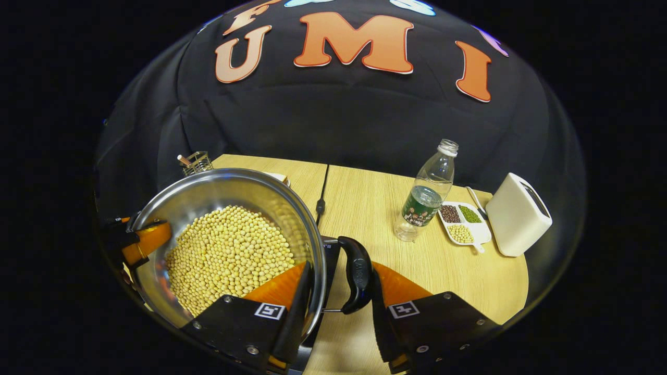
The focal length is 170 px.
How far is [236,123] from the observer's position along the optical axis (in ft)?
1.48

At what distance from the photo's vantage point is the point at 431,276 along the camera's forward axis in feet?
0.72

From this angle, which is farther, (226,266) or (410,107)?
(410,107)

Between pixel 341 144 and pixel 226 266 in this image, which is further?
pixel 341 144

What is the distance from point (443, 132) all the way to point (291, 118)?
0.45 meters

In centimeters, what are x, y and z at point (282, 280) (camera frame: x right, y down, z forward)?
(-3.5, 6.8, 9.4)

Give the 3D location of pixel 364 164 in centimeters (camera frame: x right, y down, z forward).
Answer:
(9.5, -9.7, 51.1)

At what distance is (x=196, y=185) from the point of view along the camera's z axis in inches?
6.93

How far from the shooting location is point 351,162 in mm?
513

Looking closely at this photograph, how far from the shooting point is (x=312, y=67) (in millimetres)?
317

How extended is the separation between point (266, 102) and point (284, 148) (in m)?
0.18

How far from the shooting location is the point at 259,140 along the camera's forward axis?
0.49 metres

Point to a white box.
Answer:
(518, 216)

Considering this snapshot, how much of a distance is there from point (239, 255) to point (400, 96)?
48.6 centimetres

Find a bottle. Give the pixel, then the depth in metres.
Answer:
(424, 195), 0.214 metres

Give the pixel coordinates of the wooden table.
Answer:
[365,208]

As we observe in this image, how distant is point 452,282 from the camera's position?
20.3 cm

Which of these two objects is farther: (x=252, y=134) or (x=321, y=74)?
(x=252, y=134)

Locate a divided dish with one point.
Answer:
(464, 224)

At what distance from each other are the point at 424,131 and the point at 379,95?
0.17 metres

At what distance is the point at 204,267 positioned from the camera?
13.3 cm
